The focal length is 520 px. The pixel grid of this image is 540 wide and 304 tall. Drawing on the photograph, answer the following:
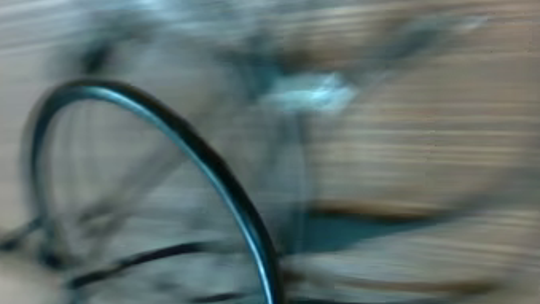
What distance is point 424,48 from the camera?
0.521 feet

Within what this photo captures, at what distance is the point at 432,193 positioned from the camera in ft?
0.559

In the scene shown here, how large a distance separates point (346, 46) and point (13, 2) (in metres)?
0.148

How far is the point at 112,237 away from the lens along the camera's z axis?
0.797 feet

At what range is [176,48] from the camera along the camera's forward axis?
19.7 cm

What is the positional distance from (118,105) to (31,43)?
2.00 inches

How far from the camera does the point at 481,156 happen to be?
160 millimetres

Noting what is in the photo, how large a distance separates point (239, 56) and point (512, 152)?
0.096 m

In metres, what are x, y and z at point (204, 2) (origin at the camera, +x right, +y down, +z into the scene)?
(-0.023, -0.052, 0.187)

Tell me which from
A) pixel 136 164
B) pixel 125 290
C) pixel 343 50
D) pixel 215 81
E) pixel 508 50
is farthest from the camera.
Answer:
pixel 125 290

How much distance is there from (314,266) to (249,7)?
9.9cm

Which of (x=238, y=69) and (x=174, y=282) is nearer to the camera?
(x=238, y=69)

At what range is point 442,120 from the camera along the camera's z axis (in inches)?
6.40

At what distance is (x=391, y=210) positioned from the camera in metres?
0.178

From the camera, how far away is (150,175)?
221 mm

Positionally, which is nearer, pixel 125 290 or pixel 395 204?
pixel 395 204

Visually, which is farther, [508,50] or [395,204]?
[395,204]

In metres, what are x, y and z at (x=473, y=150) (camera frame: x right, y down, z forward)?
(0.064, 0.000, 0.161)

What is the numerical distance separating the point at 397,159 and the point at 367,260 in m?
0.041

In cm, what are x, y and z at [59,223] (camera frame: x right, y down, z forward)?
(-10.4, 3.6, 25.6)

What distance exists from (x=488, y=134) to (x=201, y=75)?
0.102 metres

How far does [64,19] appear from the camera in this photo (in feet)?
0.711

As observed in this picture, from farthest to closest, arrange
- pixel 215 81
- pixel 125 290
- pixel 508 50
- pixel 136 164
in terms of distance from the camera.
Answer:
pixel 125 290 > pixel 136 164 > pixel 215 81 > pixel 508 50
